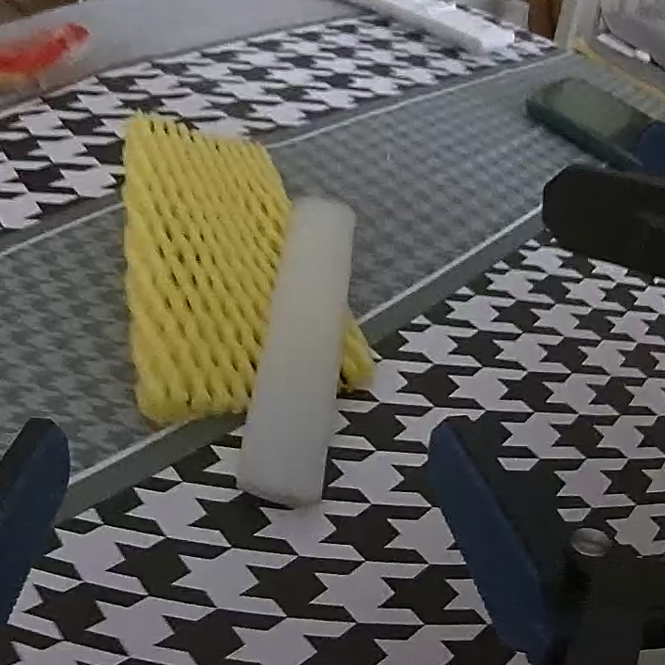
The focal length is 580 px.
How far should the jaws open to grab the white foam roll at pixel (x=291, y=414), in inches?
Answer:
~0.9 in.
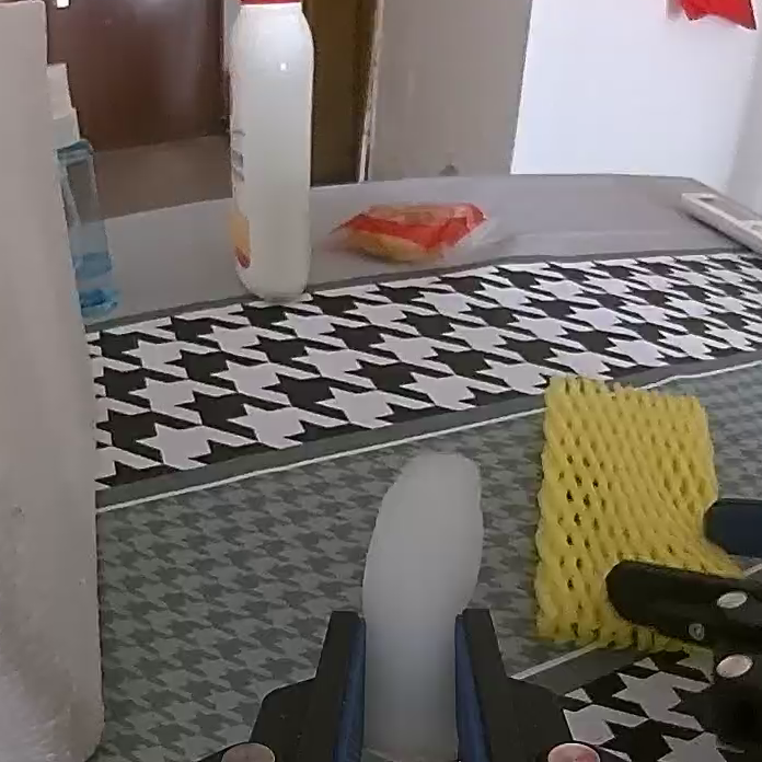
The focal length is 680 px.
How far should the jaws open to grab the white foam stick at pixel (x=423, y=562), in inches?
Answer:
~0.7 in.
